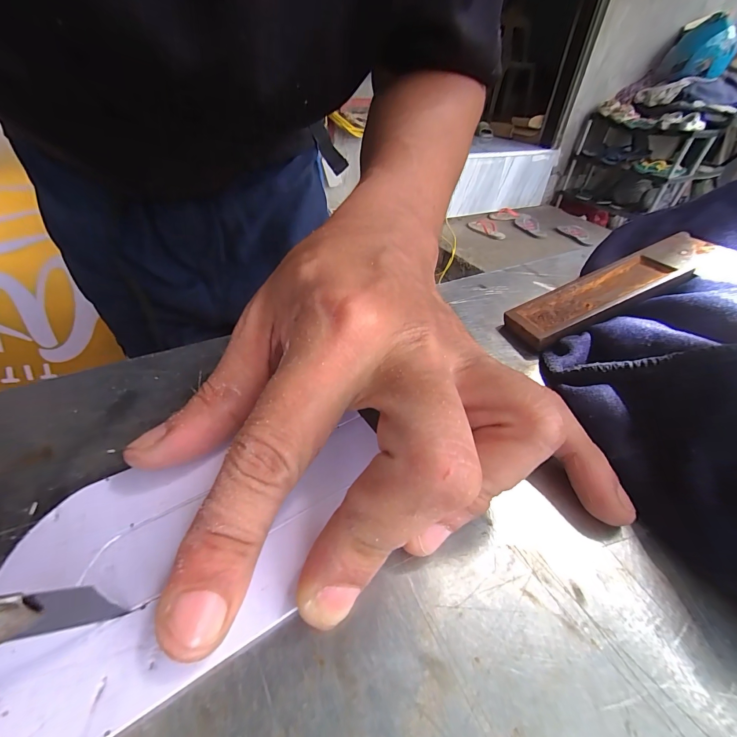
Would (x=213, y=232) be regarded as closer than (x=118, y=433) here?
No

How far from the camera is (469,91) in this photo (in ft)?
0.808

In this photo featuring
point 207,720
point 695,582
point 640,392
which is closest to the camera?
point 207,720

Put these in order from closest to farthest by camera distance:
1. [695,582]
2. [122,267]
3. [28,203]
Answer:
[695,582]
[122,267]
[28,203]

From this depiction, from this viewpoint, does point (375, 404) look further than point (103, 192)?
No

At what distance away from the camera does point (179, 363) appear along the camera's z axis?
15.2cm

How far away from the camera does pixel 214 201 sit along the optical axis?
415mm

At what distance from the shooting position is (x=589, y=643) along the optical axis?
0.278ft

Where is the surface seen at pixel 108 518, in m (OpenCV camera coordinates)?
(-0.075, 0.043, 0.100)

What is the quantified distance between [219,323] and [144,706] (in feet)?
1.476

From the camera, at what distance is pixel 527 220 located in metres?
2.200

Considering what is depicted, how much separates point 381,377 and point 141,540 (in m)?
0.080

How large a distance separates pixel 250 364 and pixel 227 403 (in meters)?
0.016

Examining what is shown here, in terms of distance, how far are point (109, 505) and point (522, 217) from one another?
2590 mm

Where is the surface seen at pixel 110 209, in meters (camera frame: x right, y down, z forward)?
(-0.287, -0.177, 0.386)

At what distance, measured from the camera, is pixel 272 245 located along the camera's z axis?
1.525 feet

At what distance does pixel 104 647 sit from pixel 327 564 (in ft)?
0.175

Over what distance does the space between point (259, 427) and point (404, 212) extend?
12.2 centimetres

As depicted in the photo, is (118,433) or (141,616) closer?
(141,616)

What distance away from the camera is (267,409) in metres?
0.090

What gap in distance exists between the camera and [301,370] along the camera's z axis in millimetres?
91

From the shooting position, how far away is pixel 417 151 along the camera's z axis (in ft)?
0.653

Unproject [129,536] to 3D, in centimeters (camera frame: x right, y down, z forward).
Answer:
(-6.6, 4.7, 9.6)
